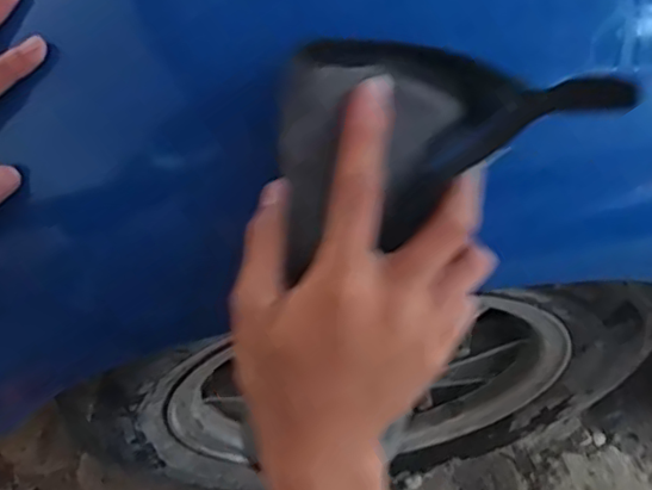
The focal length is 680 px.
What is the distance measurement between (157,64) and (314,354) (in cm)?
24.4

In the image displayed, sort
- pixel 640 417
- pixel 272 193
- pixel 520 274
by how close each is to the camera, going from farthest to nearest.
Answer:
pixel 640 417, pixel 520 274, pixel 272 193

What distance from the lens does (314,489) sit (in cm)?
31.1

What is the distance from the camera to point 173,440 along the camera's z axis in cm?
71.2

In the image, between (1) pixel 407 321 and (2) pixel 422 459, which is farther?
(2) pixel 422 459

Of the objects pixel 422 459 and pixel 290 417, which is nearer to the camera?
pixel 290 417

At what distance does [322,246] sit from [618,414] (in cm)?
86.9

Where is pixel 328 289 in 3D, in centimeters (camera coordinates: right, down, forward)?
(0.1, 1.9, 29.7)

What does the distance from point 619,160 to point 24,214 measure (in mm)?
408

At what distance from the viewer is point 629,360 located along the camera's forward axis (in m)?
0.699

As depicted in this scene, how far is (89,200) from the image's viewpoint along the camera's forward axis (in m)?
0.439

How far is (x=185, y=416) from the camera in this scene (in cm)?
68.2

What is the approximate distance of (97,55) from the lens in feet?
1.483

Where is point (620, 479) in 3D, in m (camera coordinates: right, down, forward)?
(0.414, 0.330, 0.953)

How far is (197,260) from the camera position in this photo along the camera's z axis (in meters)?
0.436

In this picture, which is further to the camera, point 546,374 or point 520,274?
point 546,374

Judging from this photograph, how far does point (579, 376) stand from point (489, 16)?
17.72 inches

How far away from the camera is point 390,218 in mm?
299

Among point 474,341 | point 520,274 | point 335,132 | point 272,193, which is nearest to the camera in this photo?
point 335,132

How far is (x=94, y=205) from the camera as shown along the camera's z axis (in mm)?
438

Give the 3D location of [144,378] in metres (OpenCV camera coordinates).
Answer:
(-0.148, 0.109, 0.555)

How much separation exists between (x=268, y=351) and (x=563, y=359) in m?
0.486

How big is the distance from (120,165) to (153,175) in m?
0.024
